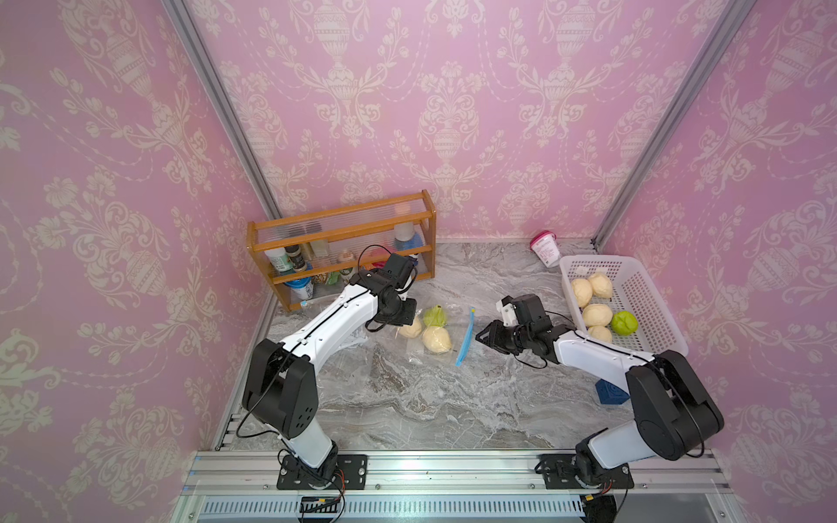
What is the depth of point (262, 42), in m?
0.76
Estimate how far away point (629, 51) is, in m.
0.77
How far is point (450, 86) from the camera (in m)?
0.84
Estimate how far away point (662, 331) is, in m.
0.91
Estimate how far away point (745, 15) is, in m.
0.69
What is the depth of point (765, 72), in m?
0.65
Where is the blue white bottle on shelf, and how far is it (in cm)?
(406, 238), 102.0 cm
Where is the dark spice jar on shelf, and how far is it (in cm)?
(294, 251), 88.7 cm
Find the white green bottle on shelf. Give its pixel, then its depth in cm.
(278, 258), 90.4 cm
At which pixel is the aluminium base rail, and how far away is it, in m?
(700, 492), 0.729 m
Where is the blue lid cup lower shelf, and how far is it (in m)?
(303, 288), 0.977 m
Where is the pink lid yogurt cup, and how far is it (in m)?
(543, 242), 1.135 m
